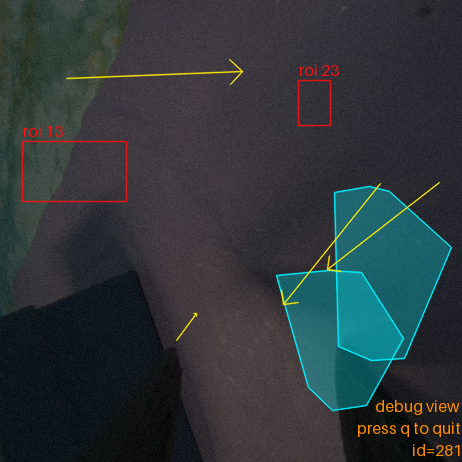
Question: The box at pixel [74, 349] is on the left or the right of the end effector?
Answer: left

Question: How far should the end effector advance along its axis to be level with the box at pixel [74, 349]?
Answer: roughly 3.2 centimeters

